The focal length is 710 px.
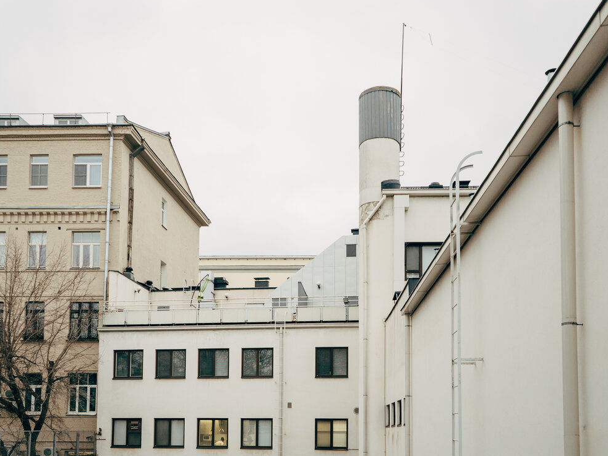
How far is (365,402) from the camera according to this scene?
918 inches

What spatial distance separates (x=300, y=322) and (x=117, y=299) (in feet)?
29.3

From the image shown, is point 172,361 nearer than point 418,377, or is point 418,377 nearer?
point 418,377

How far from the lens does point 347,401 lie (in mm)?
29464

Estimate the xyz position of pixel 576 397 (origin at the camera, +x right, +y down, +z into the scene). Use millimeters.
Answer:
(2536, 1576, 6673)

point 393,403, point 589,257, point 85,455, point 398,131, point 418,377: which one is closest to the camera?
point 589,257

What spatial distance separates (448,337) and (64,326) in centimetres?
2402

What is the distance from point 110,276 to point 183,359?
5554mm

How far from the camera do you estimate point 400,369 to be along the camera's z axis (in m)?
19.1

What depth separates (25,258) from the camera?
111ft

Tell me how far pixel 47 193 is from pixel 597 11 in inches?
1265

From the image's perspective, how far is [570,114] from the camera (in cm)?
697

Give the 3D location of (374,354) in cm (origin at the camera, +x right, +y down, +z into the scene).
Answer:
(230, 413, 2325)

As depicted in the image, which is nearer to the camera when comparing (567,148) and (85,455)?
(567,148)

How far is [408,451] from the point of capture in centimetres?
1758

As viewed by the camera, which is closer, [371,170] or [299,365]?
[371,170]

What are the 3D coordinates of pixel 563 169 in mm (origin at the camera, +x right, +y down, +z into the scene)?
(2497, -561, 6905)

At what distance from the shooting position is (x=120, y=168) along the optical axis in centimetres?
3461

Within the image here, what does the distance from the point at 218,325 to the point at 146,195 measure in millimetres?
10282

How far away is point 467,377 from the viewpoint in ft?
37.3

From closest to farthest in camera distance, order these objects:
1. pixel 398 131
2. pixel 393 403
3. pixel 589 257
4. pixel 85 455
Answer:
pixel 589 257 < pixel 393 403 < pixel 398 131 < pixel 85 455

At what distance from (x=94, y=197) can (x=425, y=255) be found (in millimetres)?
18384

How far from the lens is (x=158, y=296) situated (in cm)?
3676
